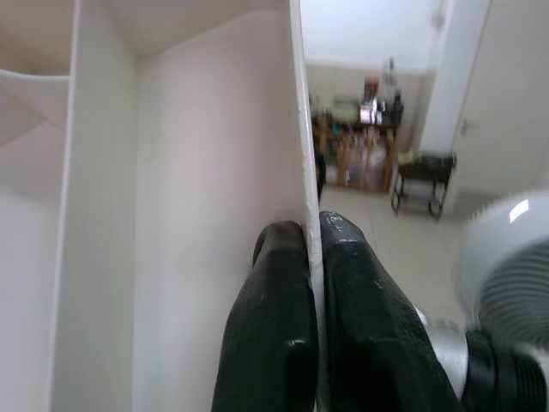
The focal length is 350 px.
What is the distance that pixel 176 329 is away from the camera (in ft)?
0.41

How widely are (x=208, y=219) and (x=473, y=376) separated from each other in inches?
8.41

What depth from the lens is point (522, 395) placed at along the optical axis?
0.729ft

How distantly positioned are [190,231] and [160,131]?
0.05 meters

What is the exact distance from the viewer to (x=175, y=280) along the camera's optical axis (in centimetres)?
13.0

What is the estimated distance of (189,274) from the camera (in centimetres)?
12.9

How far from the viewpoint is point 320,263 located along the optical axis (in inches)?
2.77

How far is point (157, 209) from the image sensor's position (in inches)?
5.61

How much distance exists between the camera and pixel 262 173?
13.3 centimetres

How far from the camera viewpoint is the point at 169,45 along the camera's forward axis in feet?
0.55

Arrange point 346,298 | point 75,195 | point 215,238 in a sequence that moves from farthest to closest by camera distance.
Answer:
point 215,238, point 75,195, point 346,298

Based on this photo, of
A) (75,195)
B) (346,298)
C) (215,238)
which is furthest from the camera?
(215,238)

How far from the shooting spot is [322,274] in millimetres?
70

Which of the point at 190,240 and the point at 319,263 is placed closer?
the point at 319,263

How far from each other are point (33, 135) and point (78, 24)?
0.09m

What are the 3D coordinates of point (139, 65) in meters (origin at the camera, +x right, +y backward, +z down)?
(-0.069, -0.170, -0.069)

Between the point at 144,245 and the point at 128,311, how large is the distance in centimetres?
2.6

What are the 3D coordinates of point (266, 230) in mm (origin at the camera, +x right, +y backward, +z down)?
(-3, -82, 6)

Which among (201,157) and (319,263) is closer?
(319,263)

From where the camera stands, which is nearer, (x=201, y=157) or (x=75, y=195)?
(x=75, y=195)

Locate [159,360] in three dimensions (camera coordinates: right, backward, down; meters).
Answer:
(-0.042, -0.122, 0.055)

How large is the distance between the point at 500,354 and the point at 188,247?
0.762ft
